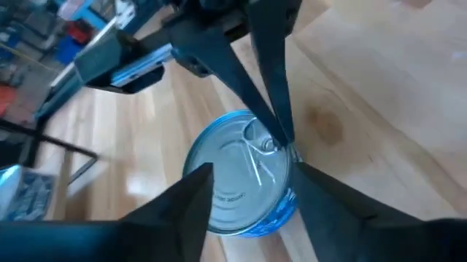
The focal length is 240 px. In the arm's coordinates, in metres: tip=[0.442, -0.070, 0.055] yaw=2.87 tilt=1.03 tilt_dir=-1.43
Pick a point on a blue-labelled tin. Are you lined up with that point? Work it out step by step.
Blue-labelled tin: pixel (253, 197)
Spot straight below the gripper: (285, 192)
Error right in the image ≈ -0.020 m
Error up in the image ≈ 0.000 m
Image right, in the arm's axes = (cos(yaw), sin(yaw)) = (cos(2.87), sin(2.87)) = (-0.963, 0.268)
Image up, in the arm's axes = (-sin(yaw), cos(yaw)) = (-0.268, -0.963)
Move = error right × image right + error up × image up = -0.020 × (-0.963, 0.268) + 0.000 × (-0.268, -0.963) = (0.019, -0.005) m
Goal = tip + move = (0.442, -0.070) + (0.019, -0.005) = (0.461, -0.075) m
Distance to move = √(0.019² + (-0.005)²) = 0.01965 m
Lined up (within 0.02 m)? 0.01965 < 0.02, so yes
